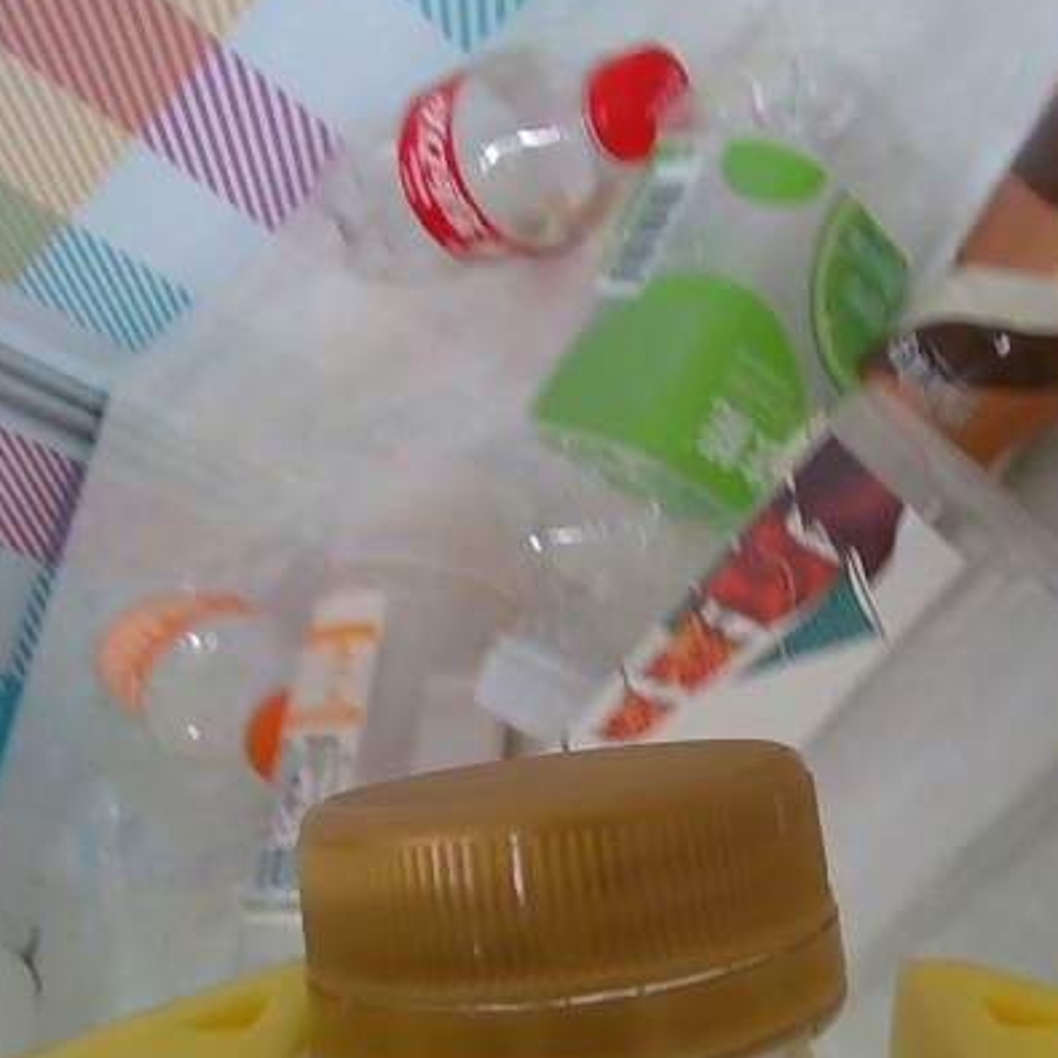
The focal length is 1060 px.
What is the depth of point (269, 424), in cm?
49.8
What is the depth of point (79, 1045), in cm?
7.4
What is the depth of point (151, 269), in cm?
65.2
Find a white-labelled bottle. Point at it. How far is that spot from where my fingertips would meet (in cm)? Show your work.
Where the fingertips would meet: pixel (628, 1011), depth ≈ 9.3 cm
White-labelled bottle: pixel (502, 162), depth ≈ 32.9 cm
Forward = object depth − fingertip depth = 32.9 − 9.3 = 23.6 cm
Right of the fingertips ≈ -3.6 cm
Down from the fingertips ≈ -17.7 cm
Distance = √(forward² + right² + down²) = √(23.6² + (-3.6)² + (-17.7)²) = 29.7 cm
